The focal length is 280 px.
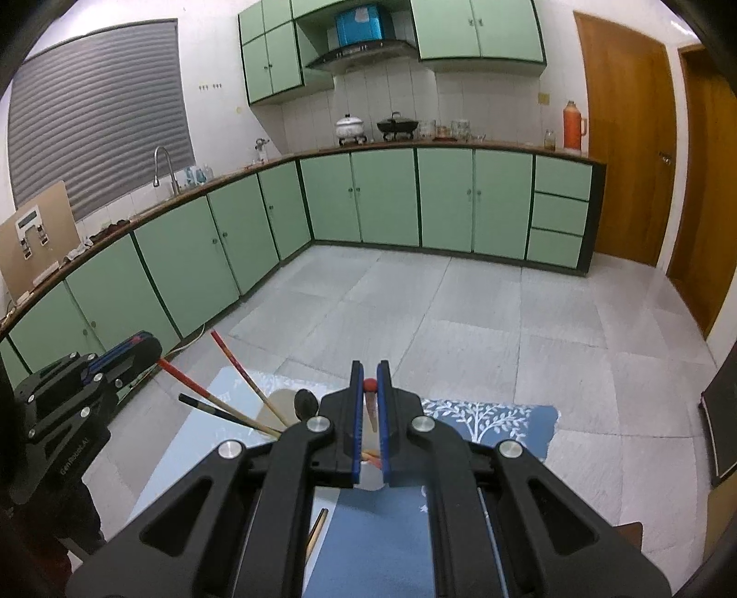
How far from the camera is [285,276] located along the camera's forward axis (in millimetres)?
1944

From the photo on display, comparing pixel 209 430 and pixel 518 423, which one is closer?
pixel 518 423

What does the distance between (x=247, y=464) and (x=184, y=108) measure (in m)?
2.40

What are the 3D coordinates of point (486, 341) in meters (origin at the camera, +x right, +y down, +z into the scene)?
(0.528, 0.182, 1.192)

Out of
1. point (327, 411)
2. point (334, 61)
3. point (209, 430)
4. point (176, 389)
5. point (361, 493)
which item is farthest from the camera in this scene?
point (334, 61)

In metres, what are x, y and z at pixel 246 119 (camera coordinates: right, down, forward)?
(-1.084, -1.600, 1.929)

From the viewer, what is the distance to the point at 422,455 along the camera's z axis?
2.88 inches

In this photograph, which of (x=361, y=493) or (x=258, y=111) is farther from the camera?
(x=258, y=111)

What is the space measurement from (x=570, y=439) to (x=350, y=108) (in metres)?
2.66

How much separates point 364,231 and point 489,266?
0.94m

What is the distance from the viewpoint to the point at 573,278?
1495mm

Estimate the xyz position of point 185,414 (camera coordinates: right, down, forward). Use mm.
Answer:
(-830, 509, 1000)

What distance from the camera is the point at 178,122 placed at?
1390 mm

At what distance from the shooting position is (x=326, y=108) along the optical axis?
2.09m

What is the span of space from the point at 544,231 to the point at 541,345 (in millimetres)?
778

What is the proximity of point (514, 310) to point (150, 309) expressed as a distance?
190.1 centimetres

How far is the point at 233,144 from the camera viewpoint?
6.263 feet

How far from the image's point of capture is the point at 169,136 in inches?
54.22

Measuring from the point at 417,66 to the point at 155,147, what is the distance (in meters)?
2.01

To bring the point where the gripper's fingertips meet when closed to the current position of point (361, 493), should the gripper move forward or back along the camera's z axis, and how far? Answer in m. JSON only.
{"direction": "forward", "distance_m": 0.177}

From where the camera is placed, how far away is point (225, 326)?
1522 mm

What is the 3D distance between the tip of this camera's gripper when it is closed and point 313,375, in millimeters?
1096

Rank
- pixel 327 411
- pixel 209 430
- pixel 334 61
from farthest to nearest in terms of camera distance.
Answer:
pixel 334 61, pixel 209 430, pixel 327 411

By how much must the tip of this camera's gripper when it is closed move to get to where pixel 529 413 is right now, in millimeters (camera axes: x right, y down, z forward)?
(248, 139, 236)

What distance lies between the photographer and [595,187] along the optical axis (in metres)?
1.14

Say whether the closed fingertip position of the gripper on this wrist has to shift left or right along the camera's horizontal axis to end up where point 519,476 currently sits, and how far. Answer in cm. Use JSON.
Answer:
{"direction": "right", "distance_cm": 3.8}

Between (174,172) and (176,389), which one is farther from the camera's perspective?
(174,172)
